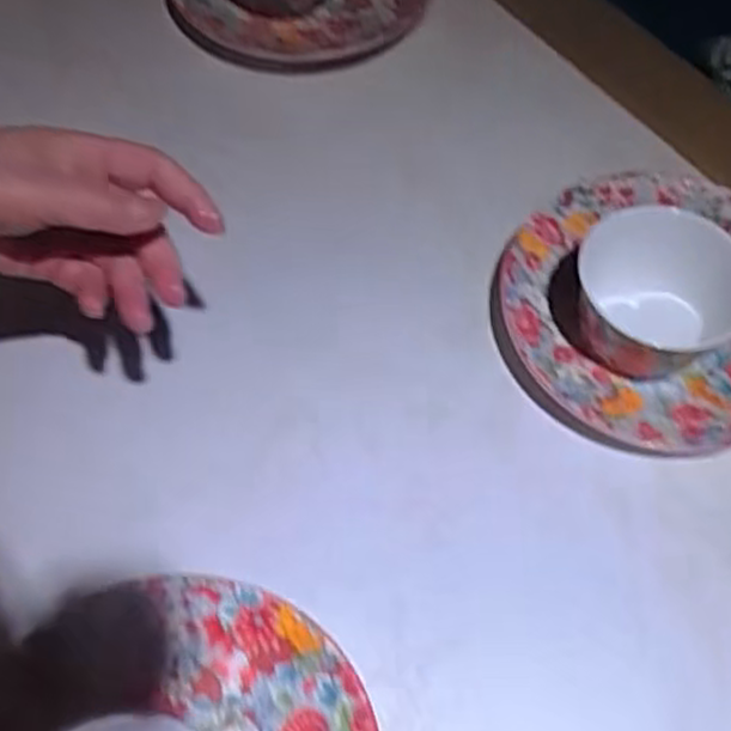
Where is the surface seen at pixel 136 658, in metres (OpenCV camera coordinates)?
(-0.119, 0.154, 0.458)

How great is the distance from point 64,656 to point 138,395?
0.558ft

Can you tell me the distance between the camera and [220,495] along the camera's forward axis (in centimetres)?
53.7

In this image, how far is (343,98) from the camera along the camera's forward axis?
2.363ft

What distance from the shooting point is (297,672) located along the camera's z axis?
450 mm

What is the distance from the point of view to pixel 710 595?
48.3 cm

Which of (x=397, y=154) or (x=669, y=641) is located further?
(x=397, y=154)

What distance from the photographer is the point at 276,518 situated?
0.532 meters

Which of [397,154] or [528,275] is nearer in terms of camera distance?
[528,275]

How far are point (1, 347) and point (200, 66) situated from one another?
12.02 inches

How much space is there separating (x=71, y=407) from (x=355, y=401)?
0.578 ft

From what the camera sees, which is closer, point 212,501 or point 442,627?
point 442,627

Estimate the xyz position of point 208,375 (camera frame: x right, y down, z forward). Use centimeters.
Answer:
(-9.9, 0.8, 57.2)

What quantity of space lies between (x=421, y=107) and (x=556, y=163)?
0.116 m

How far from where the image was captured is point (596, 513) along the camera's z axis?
0.517 m

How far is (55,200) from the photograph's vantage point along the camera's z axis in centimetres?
41.1

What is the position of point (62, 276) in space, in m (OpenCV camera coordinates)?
(-0.152, -0.043, 0.466)

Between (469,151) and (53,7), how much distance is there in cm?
35.8

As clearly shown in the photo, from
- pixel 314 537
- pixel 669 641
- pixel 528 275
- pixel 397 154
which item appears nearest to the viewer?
pixel 669 641

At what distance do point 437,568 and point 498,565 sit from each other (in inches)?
1.40

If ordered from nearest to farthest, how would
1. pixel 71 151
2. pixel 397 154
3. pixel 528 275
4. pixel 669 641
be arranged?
pixel 71 151, pixel 669 641, pixel 528 275, pixel 397 154

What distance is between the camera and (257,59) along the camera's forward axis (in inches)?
28.16

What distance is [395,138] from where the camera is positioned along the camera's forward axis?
0.725 m
